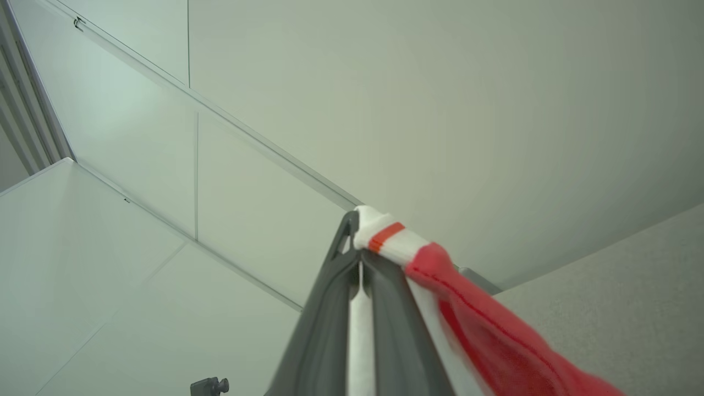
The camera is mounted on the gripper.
- camera range to the point at (610, 375) (m): 0.236
- camera depth of the point at (566, 349) (m): 0.287
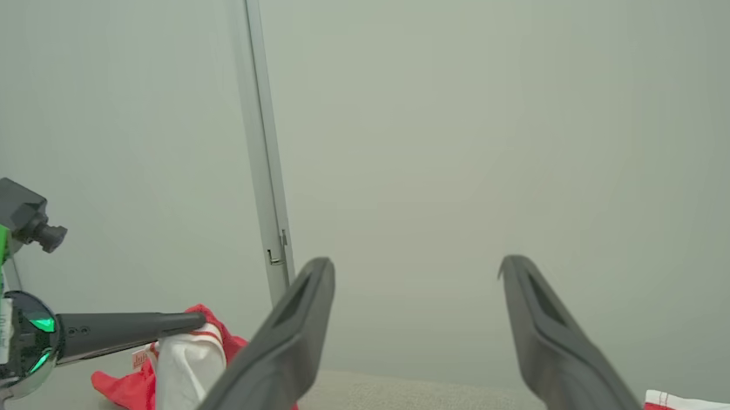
- camera range to the point at (624, 110) (m): 0.574
- camera depth of the point at (278, 373) (m): 0.079
